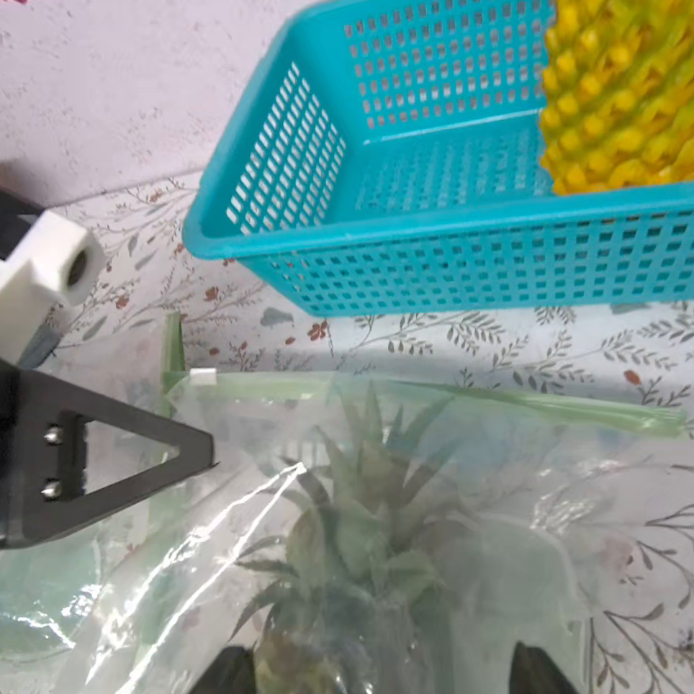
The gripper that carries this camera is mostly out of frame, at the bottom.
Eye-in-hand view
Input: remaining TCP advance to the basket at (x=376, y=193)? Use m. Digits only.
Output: 0.398
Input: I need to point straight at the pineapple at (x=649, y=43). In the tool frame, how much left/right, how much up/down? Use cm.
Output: right: 12.6; up: 12.8
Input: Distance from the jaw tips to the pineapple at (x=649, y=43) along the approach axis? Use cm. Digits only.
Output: 21.8
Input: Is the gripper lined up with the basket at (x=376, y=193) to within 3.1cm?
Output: No
